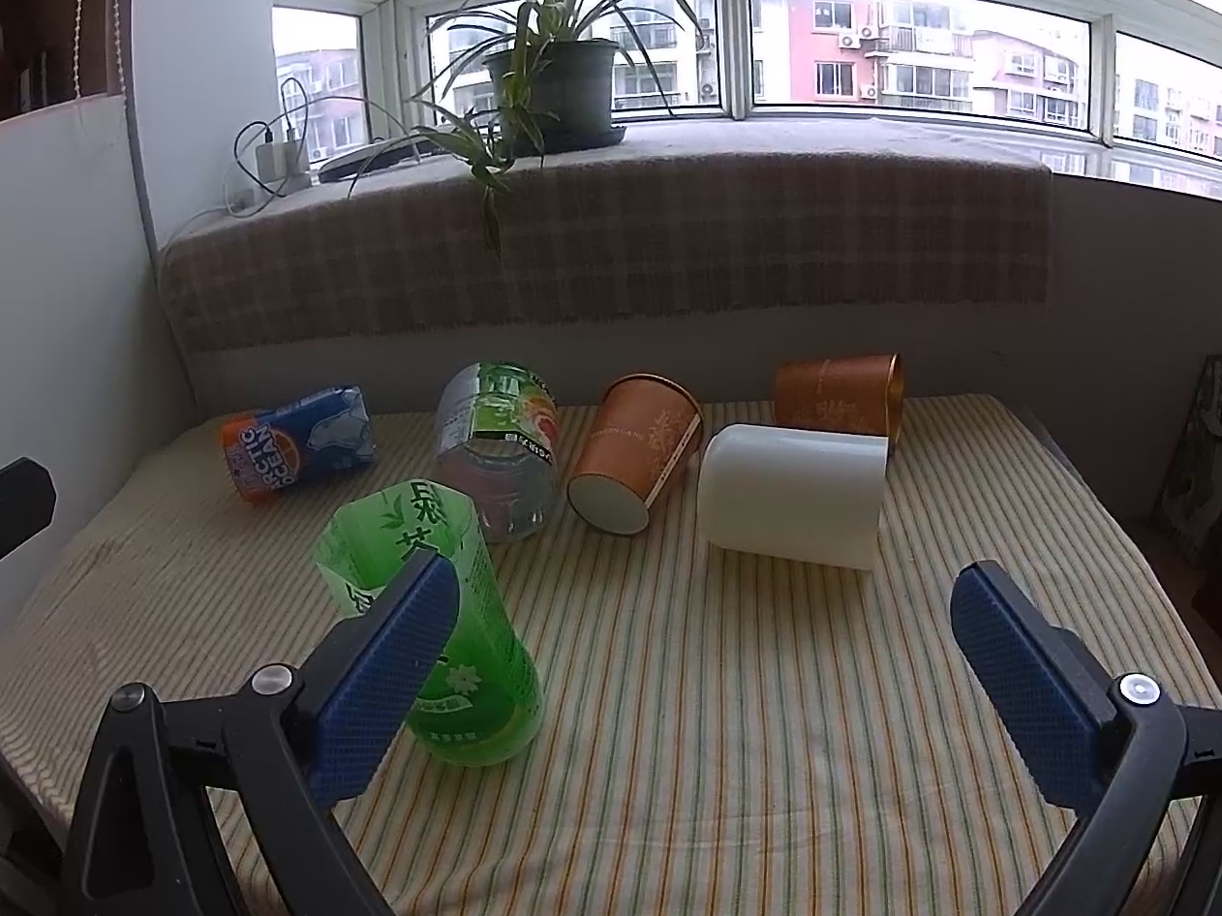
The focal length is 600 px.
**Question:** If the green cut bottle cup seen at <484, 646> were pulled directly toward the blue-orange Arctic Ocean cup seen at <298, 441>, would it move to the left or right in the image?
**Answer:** left

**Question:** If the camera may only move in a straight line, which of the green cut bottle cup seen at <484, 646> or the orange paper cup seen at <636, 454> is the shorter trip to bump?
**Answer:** the green cut bottle cup

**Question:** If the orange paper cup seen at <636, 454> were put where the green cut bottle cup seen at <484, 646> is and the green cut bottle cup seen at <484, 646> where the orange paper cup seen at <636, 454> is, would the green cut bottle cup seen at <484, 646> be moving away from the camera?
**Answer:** yes

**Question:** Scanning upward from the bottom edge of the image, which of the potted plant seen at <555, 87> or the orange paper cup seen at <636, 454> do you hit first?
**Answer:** the orange paper cup

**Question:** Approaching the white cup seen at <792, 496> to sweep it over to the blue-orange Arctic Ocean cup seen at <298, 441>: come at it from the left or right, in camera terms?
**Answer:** right

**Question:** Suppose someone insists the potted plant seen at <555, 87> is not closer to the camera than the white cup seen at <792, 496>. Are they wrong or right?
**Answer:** right

